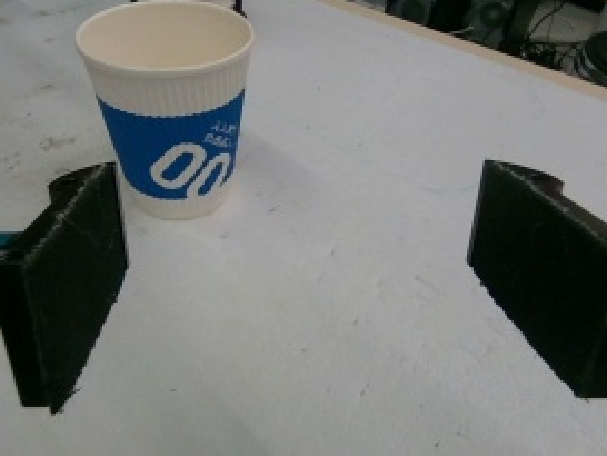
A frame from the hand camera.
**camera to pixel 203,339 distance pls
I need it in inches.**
I'd say 8.1 inches.

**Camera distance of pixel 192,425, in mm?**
About 179 millimeters from the camera.

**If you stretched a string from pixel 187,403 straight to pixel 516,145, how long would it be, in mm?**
That's roughly 271 millimeters.

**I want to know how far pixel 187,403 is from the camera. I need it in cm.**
18.4 centimeters from the camera.

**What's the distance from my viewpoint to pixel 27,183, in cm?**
Depth: 26.3 centimeters.

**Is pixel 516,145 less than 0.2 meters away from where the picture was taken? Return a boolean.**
false

